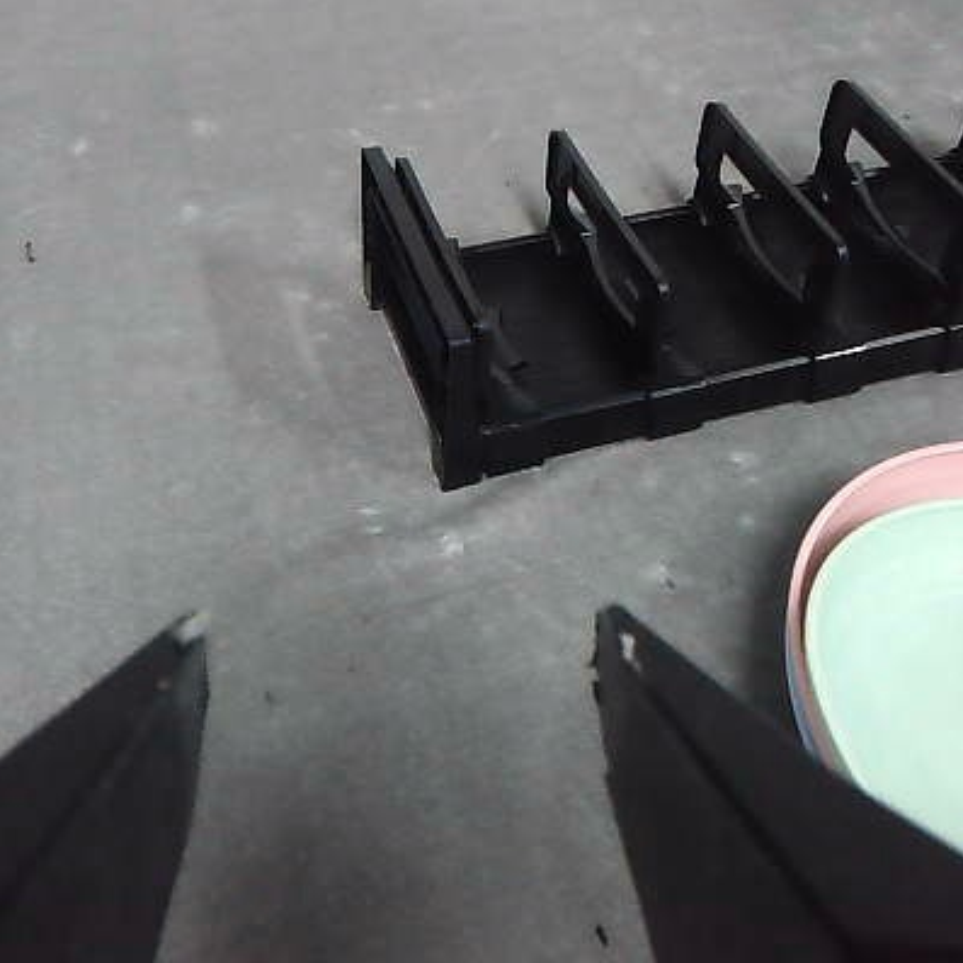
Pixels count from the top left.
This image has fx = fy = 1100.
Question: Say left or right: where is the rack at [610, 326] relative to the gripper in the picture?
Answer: right

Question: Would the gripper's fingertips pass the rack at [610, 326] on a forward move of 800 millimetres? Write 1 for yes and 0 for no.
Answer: 1

